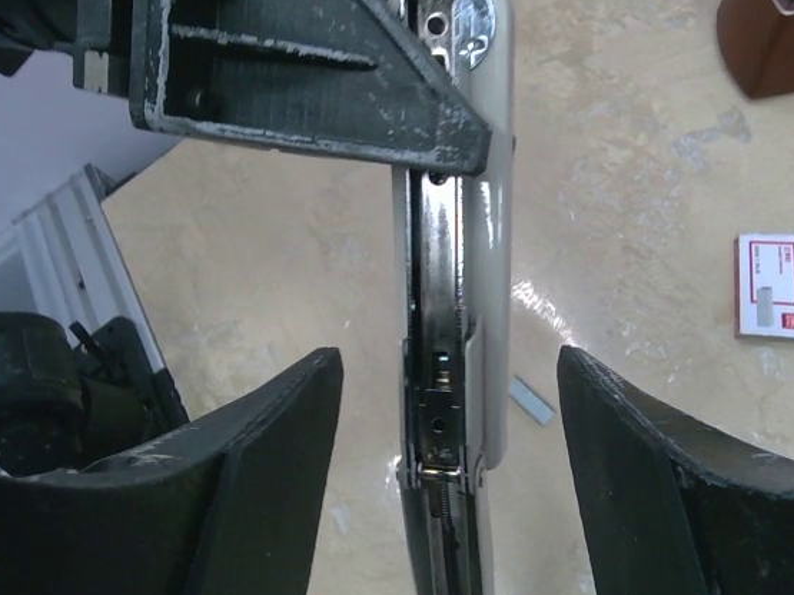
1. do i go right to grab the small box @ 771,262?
Yes
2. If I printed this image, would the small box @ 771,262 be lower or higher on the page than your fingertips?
Higher
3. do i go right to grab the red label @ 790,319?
Yes
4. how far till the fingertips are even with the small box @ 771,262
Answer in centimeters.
~15.5 centimeters
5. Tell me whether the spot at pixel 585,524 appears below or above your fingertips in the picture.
Below
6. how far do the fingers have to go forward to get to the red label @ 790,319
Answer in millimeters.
~118 millimeters
